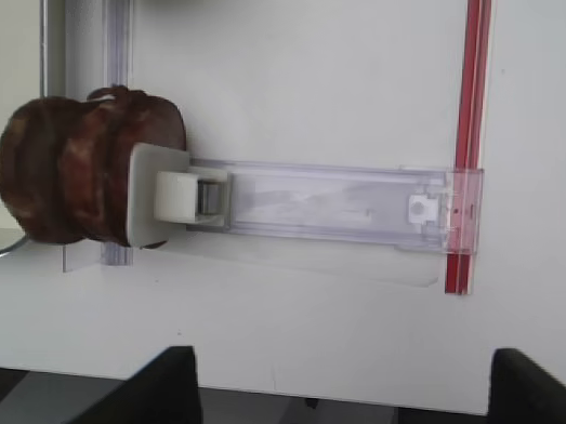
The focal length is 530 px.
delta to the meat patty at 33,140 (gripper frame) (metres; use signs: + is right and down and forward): -0.111, -0.039, +0.093
